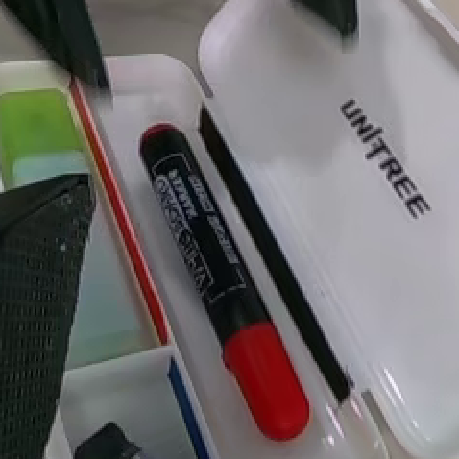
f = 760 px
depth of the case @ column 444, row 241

It's 22.3 centimetres away.

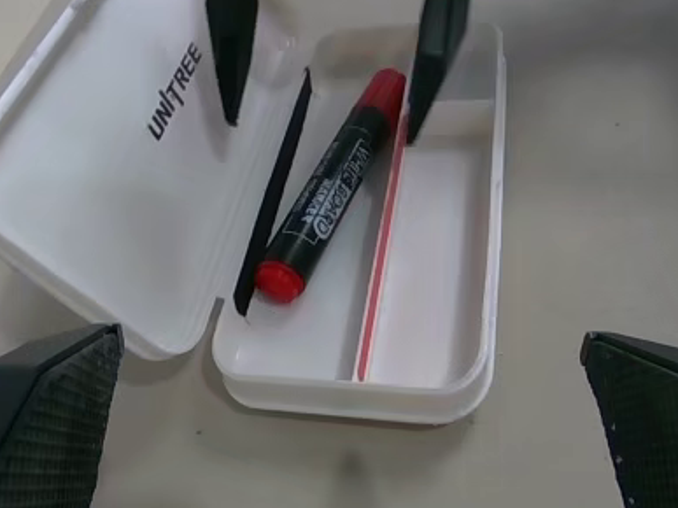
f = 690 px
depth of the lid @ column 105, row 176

It's 21.2 centimetres away.

